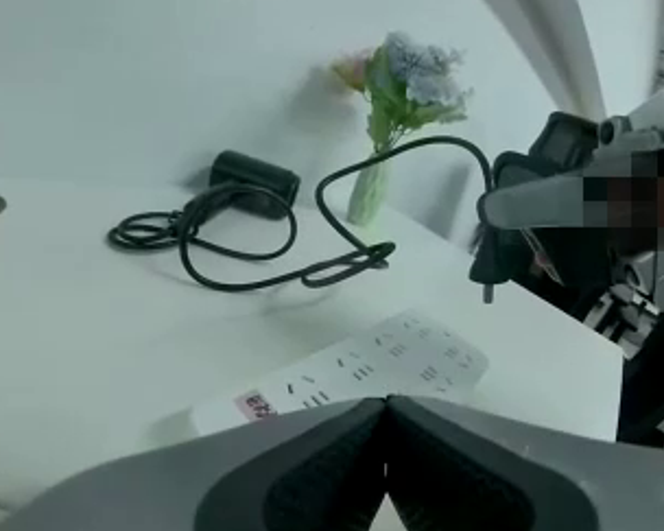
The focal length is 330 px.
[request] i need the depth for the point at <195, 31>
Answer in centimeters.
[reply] 38.3cm
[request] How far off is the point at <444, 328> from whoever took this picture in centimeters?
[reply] 29.9cm
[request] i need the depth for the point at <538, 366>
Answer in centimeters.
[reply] 33.2cm
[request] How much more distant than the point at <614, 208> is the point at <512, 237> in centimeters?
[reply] 5.0cm
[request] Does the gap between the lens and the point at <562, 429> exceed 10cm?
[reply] yes
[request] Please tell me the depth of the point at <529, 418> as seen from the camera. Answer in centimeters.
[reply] 25.4cm
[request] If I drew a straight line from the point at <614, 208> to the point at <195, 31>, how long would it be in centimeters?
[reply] 51.9cm
